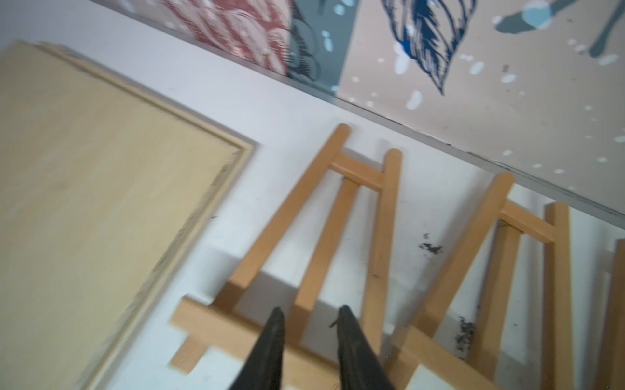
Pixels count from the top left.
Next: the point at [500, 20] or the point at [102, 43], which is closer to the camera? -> the point at [500, 20]
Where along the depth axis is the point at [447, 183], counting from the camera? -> 12 inches
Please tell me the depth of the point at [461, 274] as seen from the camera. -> 9 inches
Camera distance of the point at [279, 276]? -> 9 inches
